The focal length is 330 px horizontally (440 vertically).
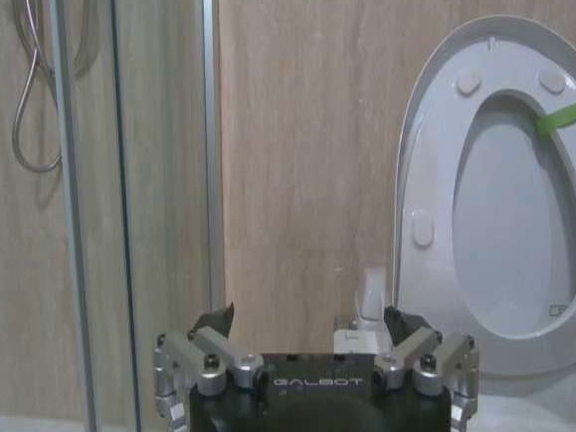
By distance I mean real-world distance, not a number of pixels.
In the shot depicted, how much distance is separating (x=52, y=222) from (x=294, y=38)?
0.794 m

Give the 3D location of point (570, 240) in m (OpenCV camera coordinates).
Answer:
(0.496, 0.032, 0.546)

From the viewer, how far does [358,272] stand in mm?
878

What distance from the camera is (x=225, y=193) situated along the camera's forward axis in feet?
2.934

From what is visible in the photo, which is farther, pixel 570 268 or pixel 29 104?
pixel 29 104

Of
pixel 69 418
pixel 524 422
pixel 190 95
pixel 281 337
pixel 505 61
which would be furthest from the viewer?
pixel 69 418

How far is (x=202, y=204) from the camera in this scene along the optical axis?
85.9 centimetres

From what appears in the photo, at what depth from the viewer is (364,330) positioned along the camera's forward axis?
674 millimetres

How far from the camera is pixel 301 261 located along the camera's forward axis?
89.2 cm

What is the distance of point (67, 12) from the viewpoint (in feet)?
1.886

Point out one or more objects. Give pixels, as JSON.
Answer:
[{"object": "lid", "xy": [443, 201]}]

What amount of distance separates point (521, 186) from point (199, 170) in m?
0.711

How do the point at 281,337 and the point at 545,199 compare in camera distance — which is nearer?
the point at 545,199

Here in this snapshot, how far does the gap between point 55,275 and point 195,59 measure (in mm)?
638

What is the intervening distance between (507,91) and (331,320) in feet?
1.928

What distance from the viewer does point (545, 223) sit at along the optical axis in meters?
0.552

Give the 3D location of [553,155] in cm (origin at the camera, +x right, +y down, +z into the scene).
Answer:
(46.3, -7.9, 54.3)

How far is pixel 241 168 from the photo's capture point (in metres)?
0.879
